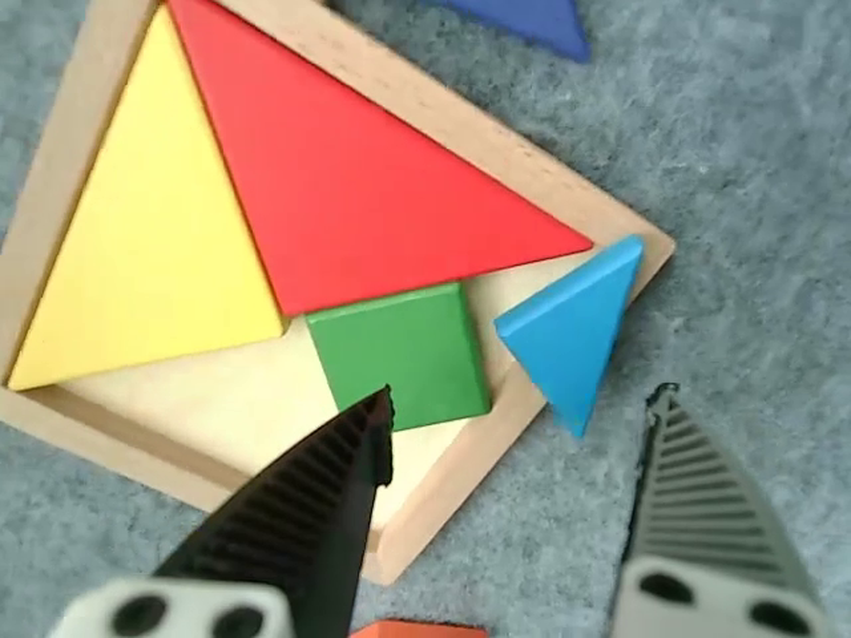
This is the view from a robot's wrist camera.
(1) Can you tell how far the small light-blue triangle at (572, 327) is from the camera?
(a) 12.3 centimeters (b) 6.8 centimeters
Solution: (a)
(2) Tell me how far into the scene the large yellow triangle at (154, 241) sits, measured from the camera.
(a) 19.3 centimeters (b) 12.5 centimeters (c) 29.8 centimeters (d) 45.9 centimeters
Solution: (b)
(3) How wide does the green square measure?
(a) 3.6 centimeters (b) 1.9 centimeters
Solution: (a)
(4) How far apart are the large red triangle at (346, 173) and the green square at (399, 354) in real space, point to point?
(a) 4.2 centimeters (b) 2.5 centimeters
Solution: (a)
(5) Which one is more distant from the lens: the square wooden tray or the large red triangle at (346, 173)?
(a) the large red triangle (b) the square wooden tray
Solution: (b)
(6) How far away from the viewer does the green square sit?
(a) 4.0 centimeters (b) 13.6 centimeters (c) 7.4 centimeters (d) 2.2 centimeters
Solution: (b)
